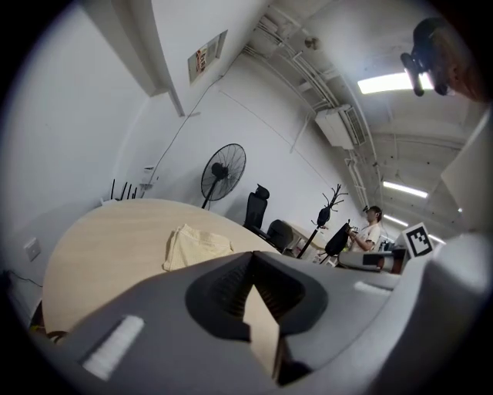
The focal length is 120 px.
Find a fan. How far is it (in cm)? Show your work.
Pixel: (223, 172)
Endpoints: (204, 199), (240, 146)
Span in pixels = sqrt((240 - 204)**2 + (199 - 146)**2) = 64 px
Physical span ~ 80.6 cm
Distance = focal length * physical span / span in pixels = 120 * 80.6 / 64 = 151.1 cm
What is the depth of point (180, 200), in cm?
159.8
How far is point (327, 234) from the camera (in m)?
3.509
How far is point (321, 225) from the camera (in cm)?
154.5
